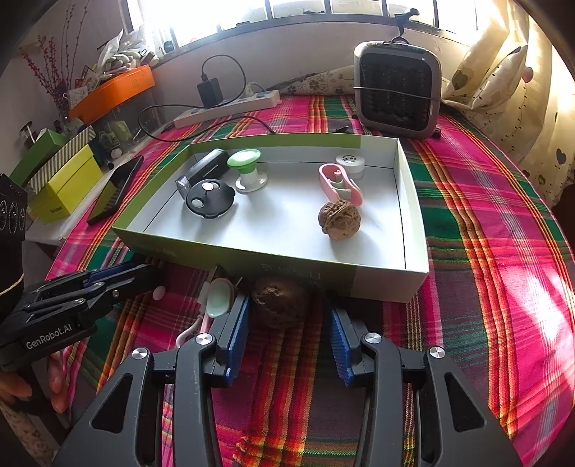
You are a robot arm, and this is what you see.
<question>The point near (x=340, y=183) nearer to the lens than the small heater near (x=397, y=90)? Answer yes or no.</question>
<answer>Yes.</answer>
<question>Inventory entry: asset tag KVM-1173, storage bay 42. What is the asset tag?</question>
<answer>The asset tag is KVM-1173.</answer>
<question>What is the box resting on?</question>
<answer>It is resting on a table covered with a striped, plaid-like cloth.</answer>
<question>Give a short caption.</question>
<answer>A black gripper reaches toward a walnut in front of an open box of small items.</answer>
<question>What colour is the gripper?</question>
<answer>The gripper is black.</answer>
<question>is the camera less than 200 mm away from the box near (x=413, y=216)
Answer yes or no.</question>
<answer>Yes.</answer>
